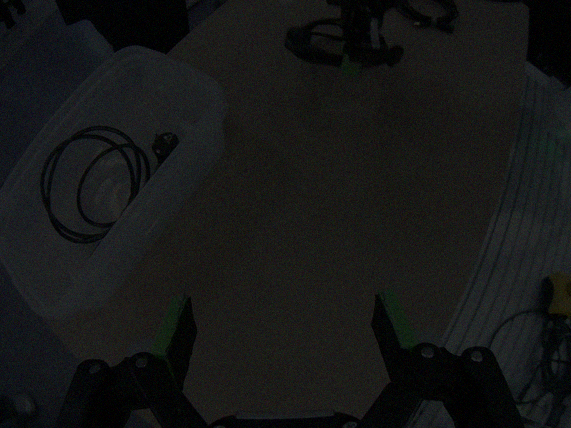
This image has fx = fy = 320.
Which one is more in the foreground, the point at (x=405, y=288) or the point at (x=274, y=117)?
The point at (x=405, y=288).
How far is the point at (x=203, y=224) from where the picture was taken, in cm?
40.8 centimeters.
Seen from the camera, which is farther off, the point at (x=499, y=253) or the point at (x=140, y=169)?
The point at (x=499, y=253).
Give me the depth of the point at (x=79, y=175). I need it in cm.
41.8 centimeters.
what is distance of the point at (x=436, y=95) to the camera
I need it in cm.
45.9 centimeters.
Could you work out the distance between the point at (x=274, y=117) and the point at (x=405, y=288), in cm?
29.4 centimeters.
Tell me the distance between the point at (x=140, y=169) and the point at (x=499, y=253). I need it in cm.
63.5 centimeters.
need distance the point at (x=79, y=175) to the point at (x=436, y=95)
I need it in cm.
57.4 centimeters.
